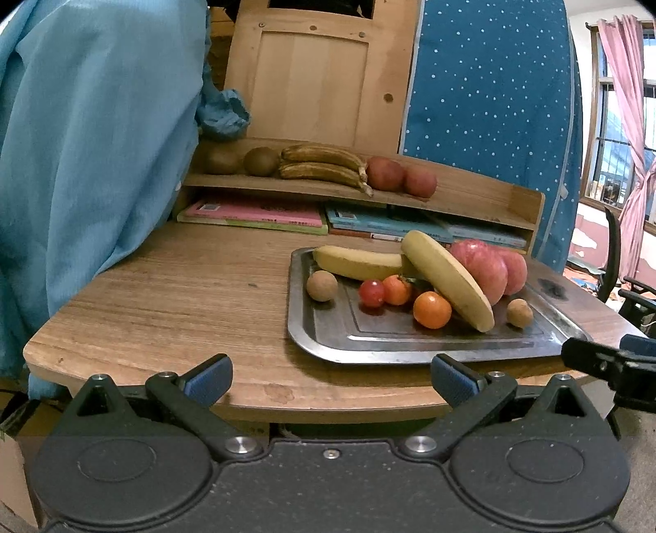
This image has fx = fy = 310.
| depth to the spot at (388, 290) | 270 mm. |
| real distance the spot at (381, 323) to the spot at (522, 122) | 643 mm. |
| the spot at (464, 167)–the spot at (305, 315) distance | 566 mm. |
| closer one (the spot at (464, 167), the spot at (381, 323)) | The spot at (381, 323). |
